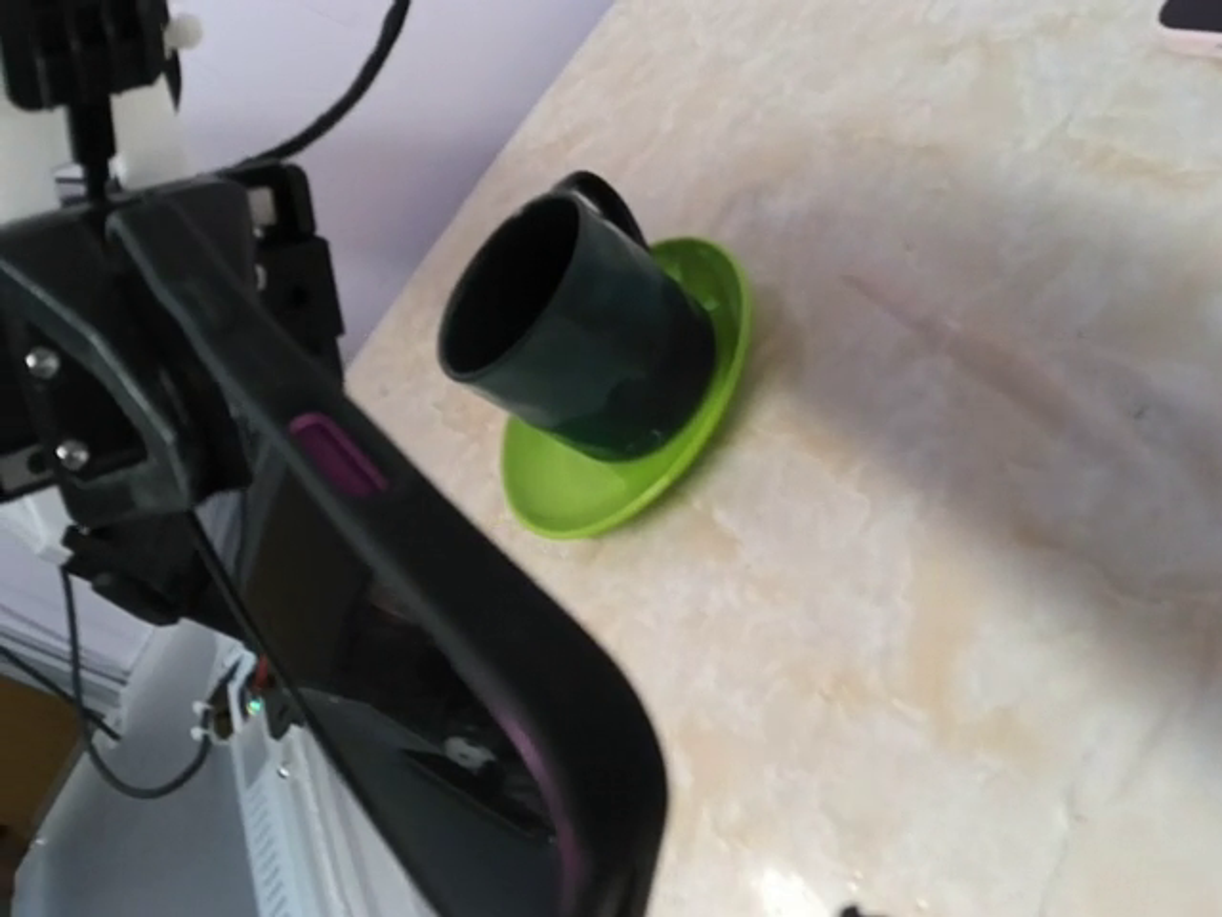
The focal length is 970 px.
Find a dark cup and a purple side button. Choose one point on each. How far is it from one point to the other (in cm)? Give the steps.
Dark cup: at (573, 335), depth ≈ 35.3 cm
Purple side button: at (335, 455), depth ≈ 10.4 cm
Gap in the image plane ≈ 4.8 cm
Depth gap = 35.3 − 10.4 = 24.9 cm
Distance = √(gap in the image plane² + depth gap²) = √(4.8² + 24.9²) = 25.4 cm
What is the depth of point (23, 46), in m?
0.169
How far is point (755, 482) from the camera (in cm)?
36.1
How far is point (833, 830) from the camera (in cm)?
27.0
